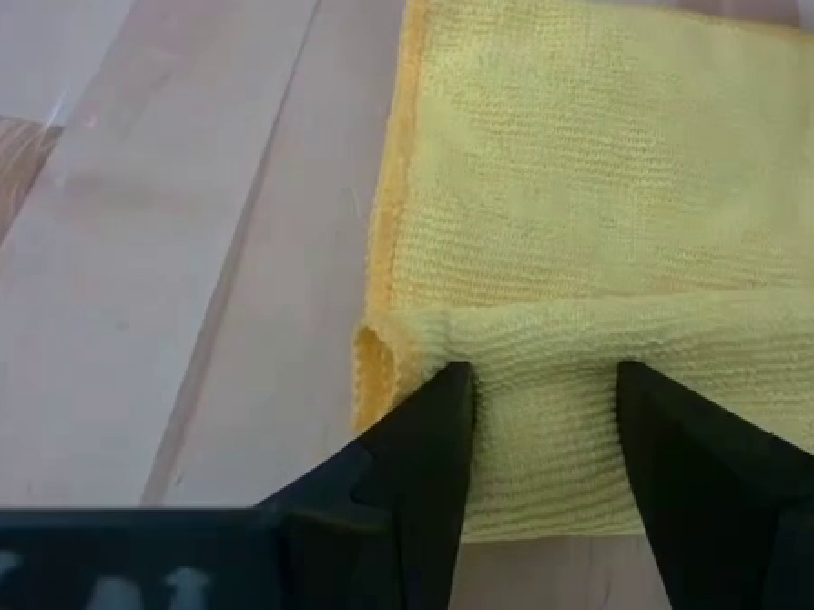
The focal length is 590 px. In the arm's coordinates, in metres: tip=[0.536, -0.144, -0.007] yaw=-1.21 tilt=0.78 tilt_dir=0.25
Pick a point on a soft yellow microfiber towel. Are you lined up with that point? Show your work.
Soft yellow microfiber towel: at (740, 203)
Where the gripper would land if it went straight down: (538, 391)
Error right in the image ≈ 0.046 m
Error up in the image ≈ 0.043 m
Image right, in the arm's axes = (cos(yaw), sin(yaw)) = (cos(-1.21), sin(-1.21)) = (0.353, -0.936)
Image up, in the arm's axes = (-sin(yaw), cos(yaw)) = (0.936, 0.353)
Move = error right * image right + error up * image up = 0.046 * (0.353, -0.936) + 0.043 * (0.936, 0.353) = (0.056, -0.028) m
Target = tip + move = (0.536, -0.144) + (0.056, -0.028) = (0.592, -0.172) m
Length of the move = sqrt(0.056^2 + (-0.028)^2) = 0.063 m
Lined up (within 0.02 m)? 0.063 >= 0.02, so no
